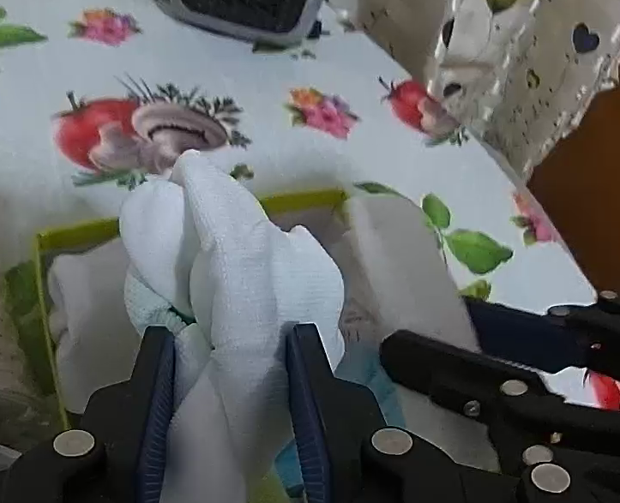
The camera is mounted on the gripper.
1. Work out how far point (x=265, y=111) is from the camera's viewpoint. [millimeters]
339 mm.
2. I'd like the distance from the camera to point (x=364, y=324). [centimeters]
17.9 cm.
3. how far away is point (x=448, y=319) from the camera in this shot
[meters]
0.173 m.
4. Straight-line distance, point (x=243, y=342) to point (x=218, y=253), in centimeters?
2.0 cm.
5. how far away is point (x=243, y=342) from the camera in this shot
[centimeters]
10.8 cm.
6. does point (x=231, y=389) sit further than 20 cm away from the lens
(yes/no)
No.
